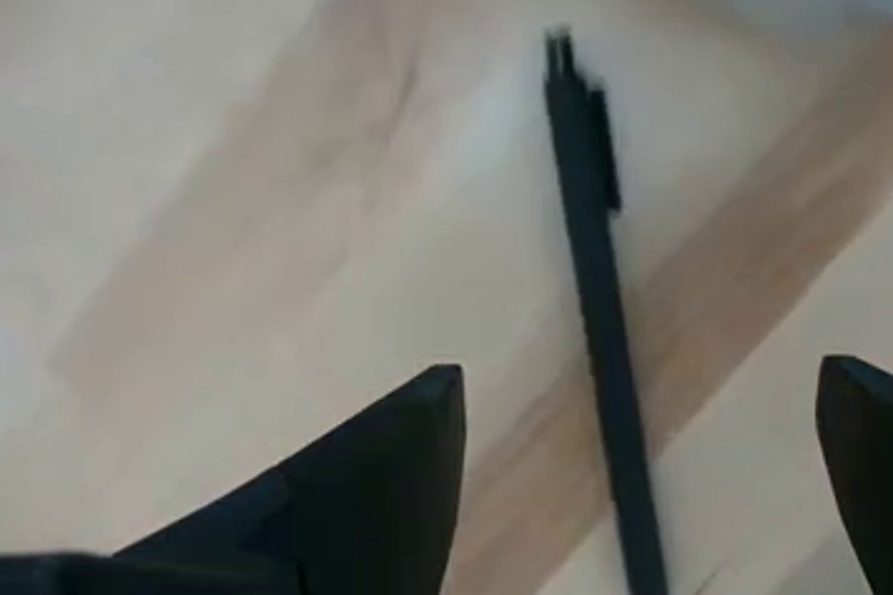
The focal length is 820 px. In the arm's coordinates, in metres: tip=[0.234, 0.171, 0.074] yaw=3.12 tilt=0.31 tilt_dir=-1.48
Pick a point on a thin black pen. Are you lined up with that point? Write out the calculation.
Thin black pen: pixel (600, 297)
Going straight down, the gripper lands at: (620, 324)
Gap right in the image ≈ -0.004 m
Gap up in the image ≈ 0.006 m
Image right, in the arm's axes = (cos(yaw), sin(yaw)) = (cos(3.12), sin(3.12)) = (-1.000, 0.022)
Image up, in the arm's axes = (-sin(yaw), cos(yaw)) = (-0.022, -1.000)
Move = gap right × image right + gap up × image up = -0.004 × (-1.000, 0.022) + 0.006 × (-0.022, -1.000) = (0.004, -0.006) m
New position = tip + move = (0.234, 0.171) + (0.004, -0.006) = (0.238, 0.165) m
Distance to move = √(0.004² + (-0.006)²) = 0.007 m
Lined up (within 0.02 m)? 0.007 < 0.02, so yes
